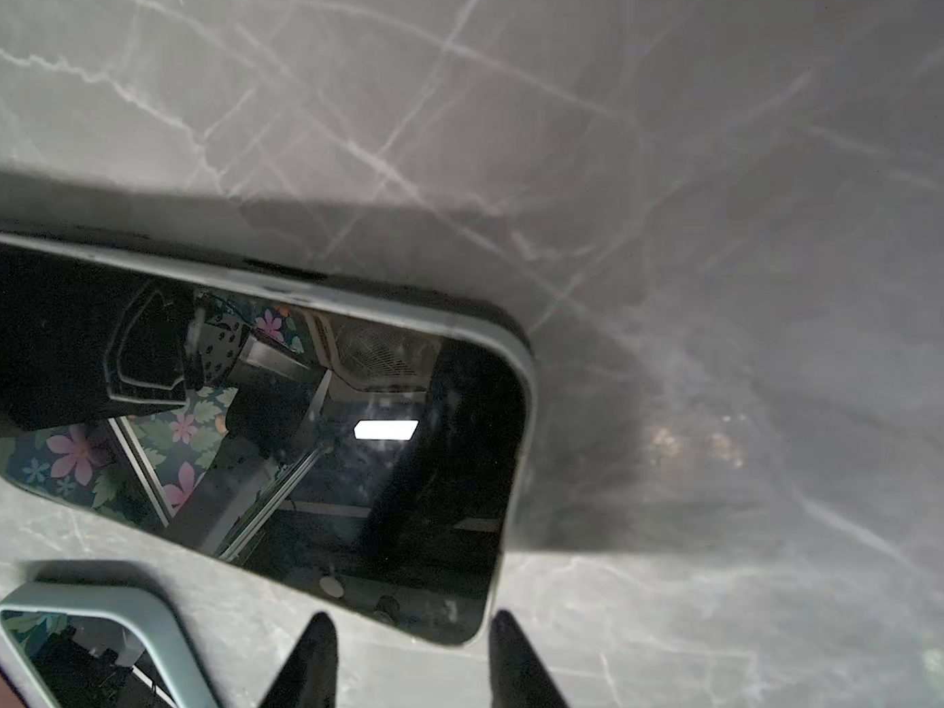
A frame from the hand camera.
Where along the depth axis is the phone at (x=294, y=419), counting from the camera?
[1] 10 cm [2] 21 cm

[1]

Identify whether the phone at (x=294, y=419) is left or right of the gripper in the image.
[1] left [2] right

[1]

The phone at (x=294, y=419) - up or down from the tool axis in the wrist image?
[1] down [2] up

[2]

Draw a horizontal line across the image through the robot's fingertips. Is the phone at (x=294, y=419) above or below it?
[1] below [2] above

[2]

